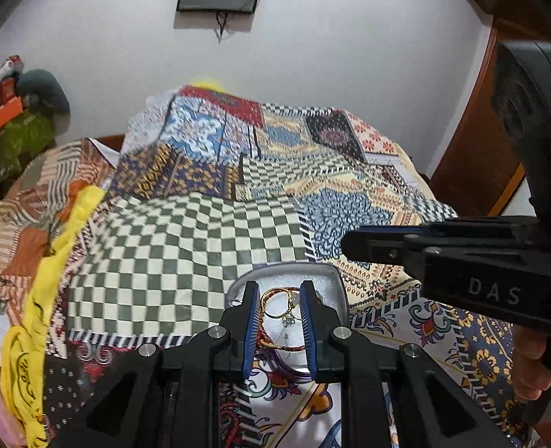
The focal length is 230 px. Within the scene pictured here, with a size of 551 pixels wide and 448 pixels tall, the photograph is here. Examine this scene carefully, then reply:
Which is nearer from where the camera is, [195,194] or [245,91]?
[195,194]

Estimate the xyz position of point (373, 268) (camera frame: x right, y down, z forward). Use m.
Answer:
(0.105, 0.047, 0.229)

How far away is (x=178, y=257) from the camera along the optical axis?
0.661ft

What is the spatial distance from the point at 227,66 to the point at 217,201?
112.6 cm

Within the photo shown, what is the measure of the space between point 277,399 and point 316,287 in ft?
0.324

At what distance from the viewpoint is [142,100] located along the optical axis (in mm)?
1021

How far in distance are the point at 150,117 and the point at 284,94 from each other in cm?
103.7

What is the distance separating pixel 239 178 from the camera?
14.76 inches

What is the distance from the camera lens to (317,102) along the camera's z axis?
4.251 feet

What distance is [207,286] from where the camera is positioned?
7.70 inches

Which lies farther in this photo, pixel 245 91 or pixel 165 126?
pixel 245 91

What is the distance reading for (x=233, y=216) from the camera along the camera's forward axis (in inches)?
10.27

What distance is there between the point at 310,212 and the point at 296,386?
189mm

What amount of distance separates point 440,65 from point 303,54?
3.737 feet

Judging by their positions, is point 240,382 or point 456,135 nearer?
point 240,382

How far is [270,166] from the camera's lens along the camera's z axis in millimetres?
430

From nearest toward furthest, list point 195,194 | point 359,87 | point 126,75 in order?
point 195,194 → point 126,75 → point 359,87

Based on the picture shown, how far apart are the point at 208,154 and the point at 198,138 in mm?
47

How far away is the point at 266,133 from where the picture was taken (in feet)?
1.824

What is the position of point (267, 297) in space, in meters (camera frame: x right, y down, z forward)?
(-0.007, 0.058, 0.178)

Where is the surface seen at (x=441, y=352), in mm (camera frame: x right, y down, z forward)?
(144, 111, 138)

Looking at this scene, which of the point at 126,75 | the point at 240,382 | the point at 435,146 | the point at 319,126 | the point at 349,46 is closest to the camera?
the point at 240,382

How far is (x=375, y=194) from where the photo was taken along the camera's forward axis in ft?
1.050
